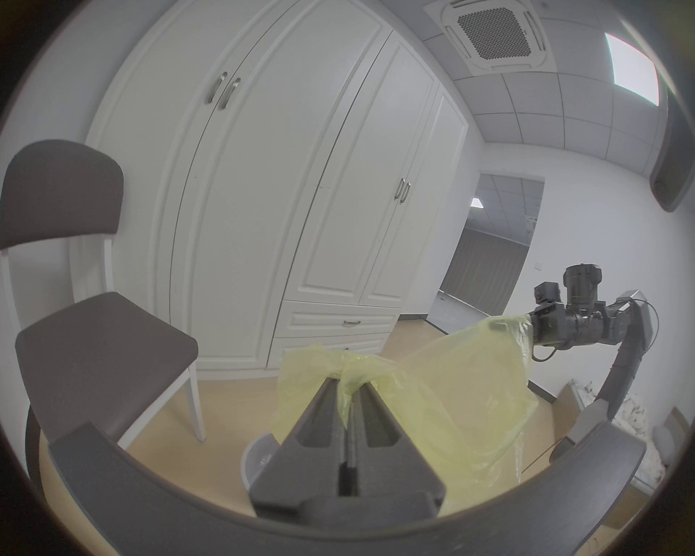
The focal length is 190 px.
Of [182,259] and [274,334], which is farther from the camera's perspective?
[274,334]

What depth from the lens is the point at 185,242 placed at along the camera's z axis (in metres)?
0.445

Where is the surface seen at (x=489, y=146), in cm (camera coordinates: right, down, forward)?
(212.3, -197.2, 200.3)

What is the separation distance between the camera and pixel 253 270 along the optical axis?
23.63 inches

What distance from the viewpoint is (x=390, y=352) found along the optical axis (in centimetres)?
148.8

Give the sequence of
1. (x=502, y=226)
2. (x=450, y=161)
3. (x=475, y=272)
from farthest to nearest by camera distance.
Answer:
(x=475, y=272), (x=502, y=226), (x=450, y=161)

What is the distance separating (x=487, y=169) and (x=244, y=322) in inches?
130.01

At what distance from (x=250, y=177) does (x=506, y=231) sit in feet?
22.337

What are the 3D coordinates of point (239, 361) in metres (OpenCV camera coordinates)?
(-0.459, 0.351, 0.694)

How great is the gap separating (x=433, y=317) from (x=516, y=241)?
4818mm

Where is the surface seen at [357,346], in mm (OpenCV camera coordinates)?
(59, 407, 1087)

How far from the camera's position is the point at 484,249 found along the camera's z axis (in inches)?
212.74

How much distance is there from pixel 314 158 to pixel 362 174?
205 mm

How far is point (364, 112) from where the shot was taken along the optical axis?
570 millimetres

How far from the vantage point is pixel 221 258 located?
1.725ft

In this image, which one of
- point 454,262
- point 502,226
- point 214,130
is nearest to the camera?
point 214,130

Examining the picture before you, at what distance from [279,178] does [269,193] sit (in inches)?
2.29

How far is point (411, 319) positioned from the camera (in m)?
2.495

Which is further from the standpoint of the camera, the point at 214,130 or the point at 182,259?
the point at 182,259

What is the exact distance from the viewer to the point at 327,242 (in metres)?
0.718

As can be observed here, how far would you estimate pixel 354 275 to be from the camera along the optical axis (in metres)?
0.861

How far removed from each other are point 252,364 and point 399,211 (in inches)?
38.60

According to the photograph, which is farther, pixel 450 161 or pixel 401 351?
pixel 401 351
